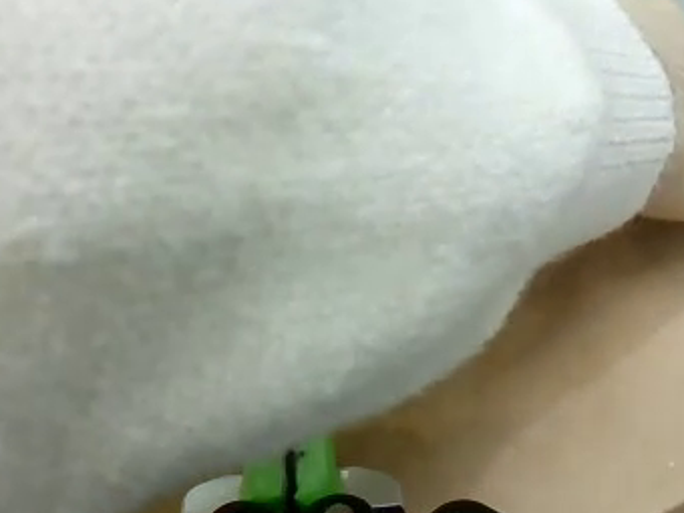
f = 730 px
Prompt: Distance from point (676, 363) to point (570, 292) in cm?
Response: roughly 3.7 centimeters

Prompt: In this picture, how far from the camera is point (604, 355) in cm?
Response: I'd estimate 18.8 centimeters.

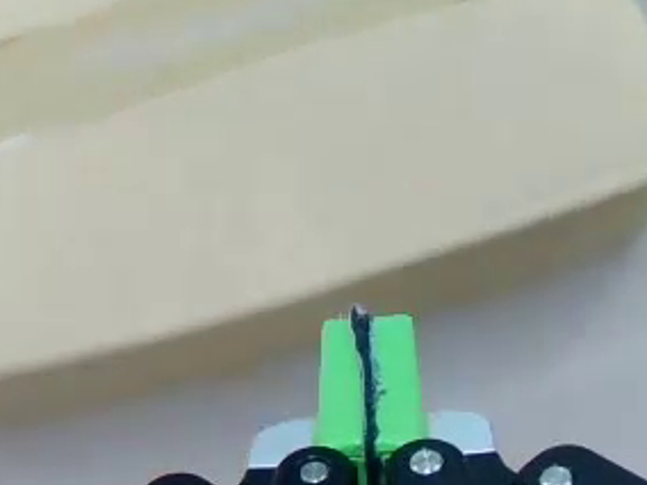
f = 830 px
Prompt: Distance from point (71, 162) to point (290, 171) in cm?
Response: roughly 8.7 centimeters

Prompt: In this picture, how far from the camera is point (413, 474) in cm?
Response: I'd estimate 10.6 centimeters.

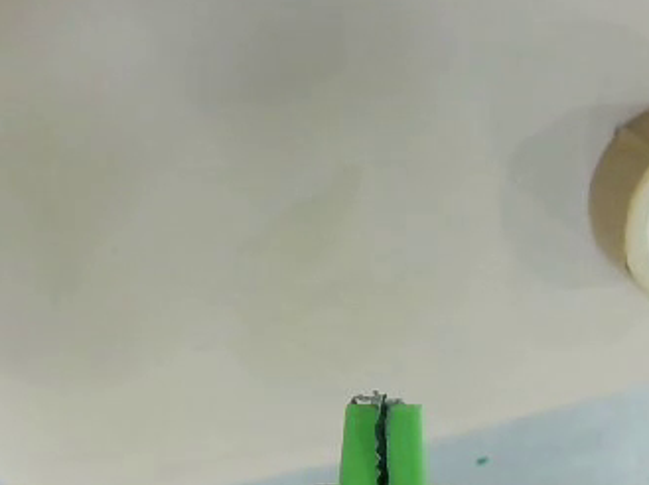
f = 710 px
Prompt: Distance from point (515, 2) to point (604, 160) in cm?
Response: roughly 10.5 centimeters

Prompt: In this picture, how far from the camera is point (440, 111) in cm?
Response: I'd estimate 37.4 centimeters.

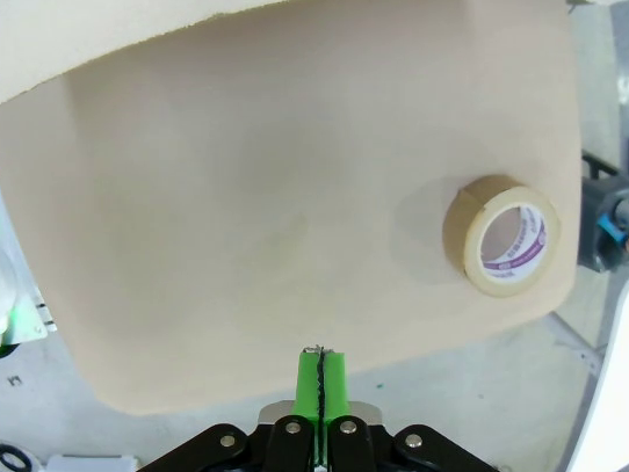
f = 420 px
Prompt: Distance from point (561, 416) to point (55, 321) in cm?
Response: roughly 251.7 centimeters

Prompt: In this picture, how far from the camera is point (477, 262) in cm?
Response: I'd estimate 37.3 centimeters.

